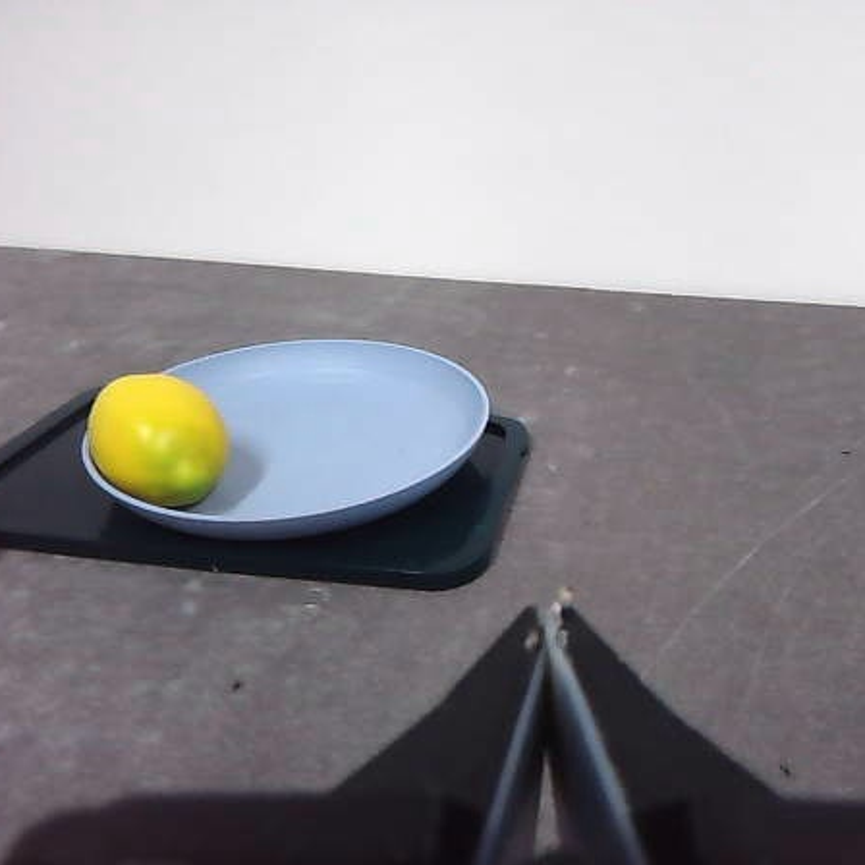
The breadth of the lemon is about 64 mm.
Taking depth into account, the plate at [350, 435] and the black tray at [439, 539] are 110 mm apart.
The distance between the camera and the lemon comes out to 390 mm.
